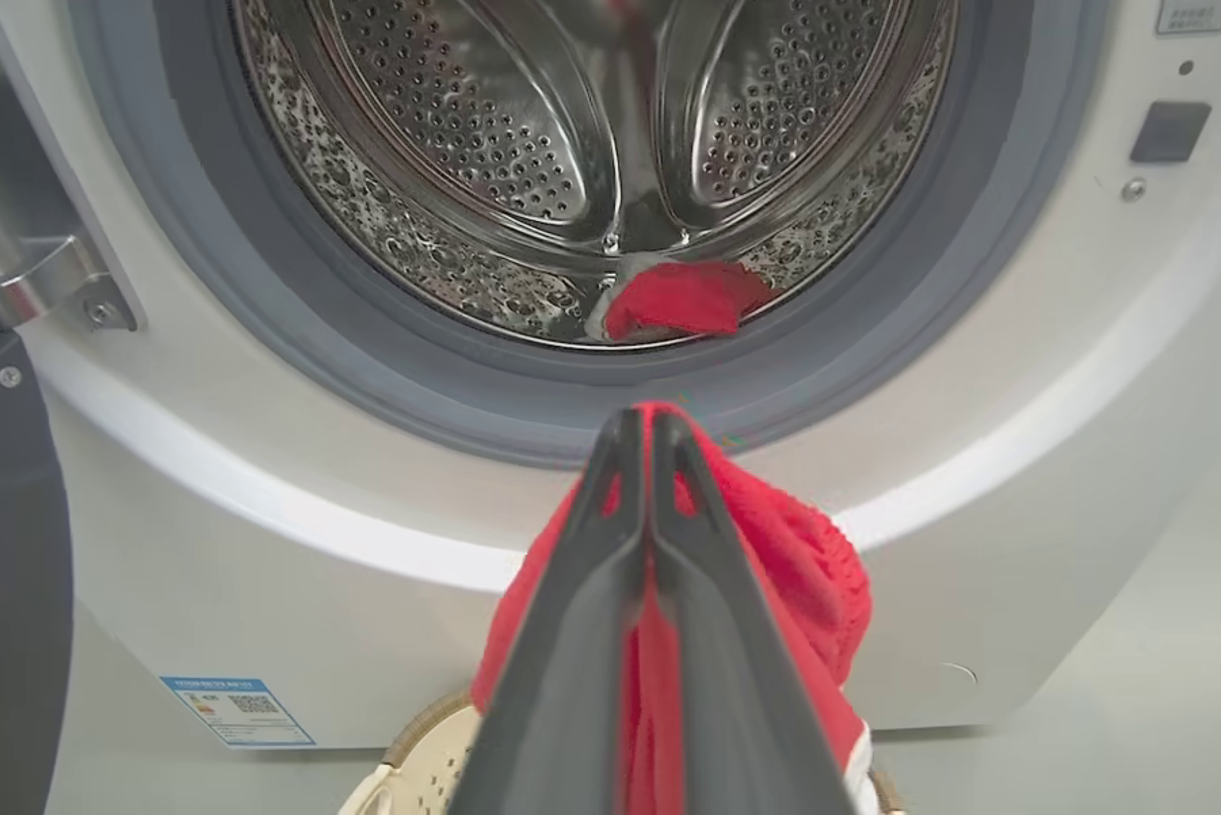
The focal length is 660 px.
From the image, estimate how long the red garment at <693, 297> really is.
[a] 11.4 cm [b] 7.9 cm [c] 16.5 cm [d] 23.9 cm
b
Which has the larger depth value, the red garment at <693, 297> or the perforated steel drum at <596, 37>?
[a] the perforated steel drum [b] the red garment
a
